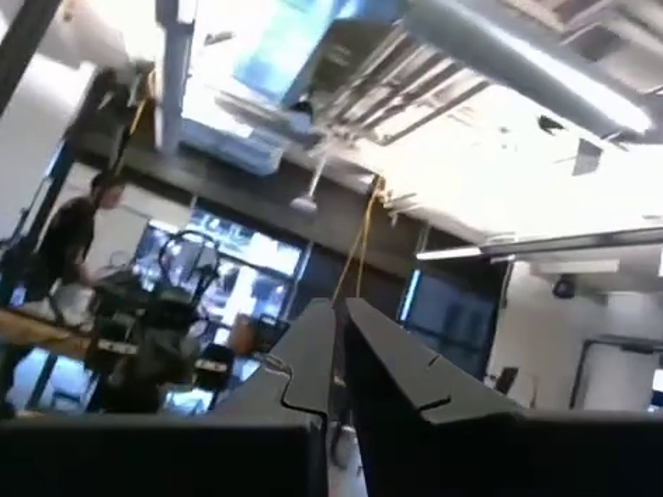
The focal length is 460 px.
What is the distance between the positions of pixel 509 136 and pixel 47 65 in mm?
3206

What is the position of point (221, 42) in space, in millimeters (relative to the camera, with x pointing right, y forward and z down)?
(-725, 2936, -1352)

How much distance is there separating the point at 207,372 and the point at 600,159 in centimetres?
344.7

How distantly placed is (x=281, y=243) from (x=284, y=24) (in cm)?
192.0

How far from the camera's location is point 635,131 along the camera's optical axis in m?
2.522

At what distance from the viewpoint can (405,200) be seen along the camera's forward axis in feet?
14.294

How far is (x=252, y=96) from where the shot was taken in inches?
134.21

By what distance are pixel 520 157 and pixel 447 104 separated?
0.793 m

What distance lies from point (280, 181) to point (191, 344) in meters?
3.664

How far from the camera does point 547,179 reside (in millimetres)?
3736

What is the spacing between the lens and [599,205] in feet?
12.050

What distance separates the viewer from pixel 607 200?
3584 mm

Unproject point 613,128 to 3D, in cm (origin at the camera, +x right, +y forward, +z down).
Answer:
(151.9, 252.6, -64.9)

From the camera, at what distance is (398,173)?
407.9 centimetres

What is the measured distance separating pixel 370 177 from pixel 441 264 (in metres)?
1.114

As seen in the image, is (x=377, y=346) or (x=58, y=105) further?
(x=58, y=105)

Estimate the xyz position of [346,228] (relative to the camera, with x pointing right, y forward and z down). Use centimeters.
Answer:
(13.2, 430.5, -19.2)

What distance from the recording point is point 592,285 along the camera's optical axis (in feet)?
14.714

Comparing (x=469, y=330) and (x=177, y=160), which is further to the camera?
(x=469, y=330)

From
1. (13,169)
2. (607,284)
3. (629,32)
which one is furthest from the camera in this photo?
(607,284)

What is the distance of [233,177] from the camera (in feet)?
13.179

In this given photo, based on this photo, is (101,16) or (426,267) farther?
(426,267)

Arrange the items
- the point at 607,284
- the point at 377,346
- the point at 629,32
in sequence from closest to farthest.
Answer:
the point at 377,346 → the point at 629,32 → the point at 607,284
